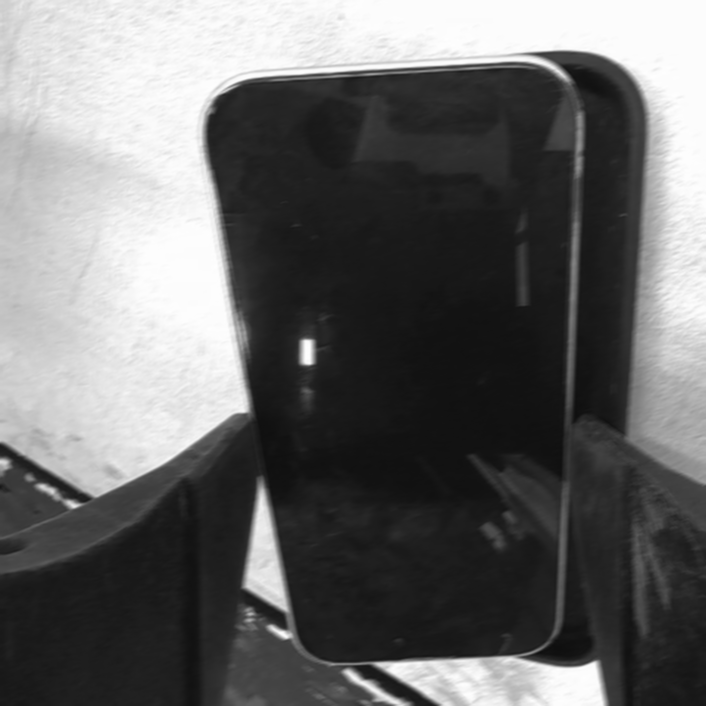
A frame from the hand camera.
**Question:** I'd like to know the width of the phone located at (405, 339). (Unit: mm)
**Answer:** about 71 mm

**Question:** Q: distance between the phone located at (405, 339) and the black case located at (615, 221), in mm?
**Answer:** about 49 mm

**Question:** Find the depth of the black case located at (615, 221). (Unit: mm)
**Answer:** about 130 mm

